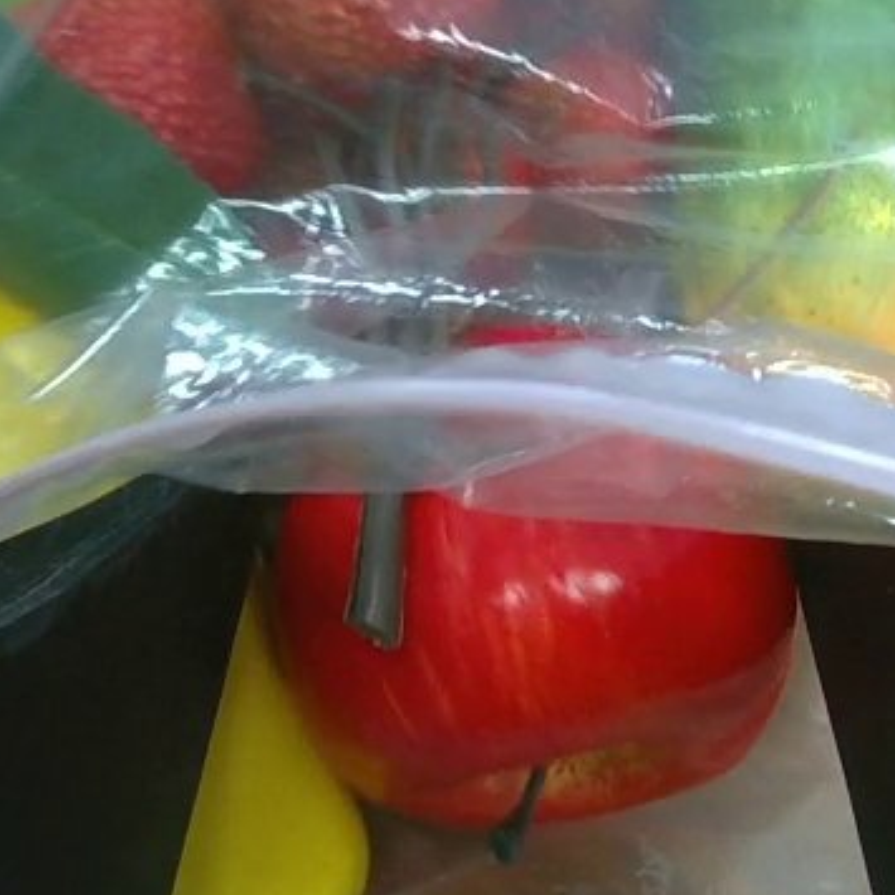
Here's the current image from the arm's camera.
How far off is the red apple from the hand's fingertips in meters? Roughly is fine. Tell me briefly.
About 0.04 m.
